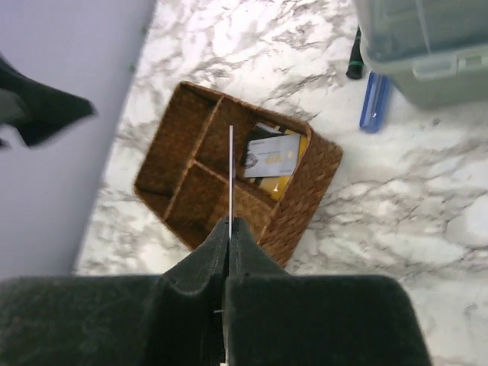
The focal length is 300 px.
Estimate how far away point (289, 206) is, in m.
0.308
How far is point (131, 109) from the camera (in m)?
0.685
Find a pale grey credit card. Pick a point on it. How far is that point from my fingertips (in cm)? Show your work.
Where the fingertips would meet: pixel (234, 224), depth ≈ 14.9 cm
Pale grey credit card: pixel (273, 155), depth ≈ 39.6 cm
Ahead = object depth − fingertip depth = 39.6 − 14.9 = 24.7 cm
Right of the fingertips ≈ 4.1 cm
Down from the fingertips ≈ -5.8 cm
Total distance = √(ahead² + right² + down²) = √(24.7² + 4.1² + (-5.8)²) = 25.7 cm
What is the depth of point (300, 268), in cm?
35.4
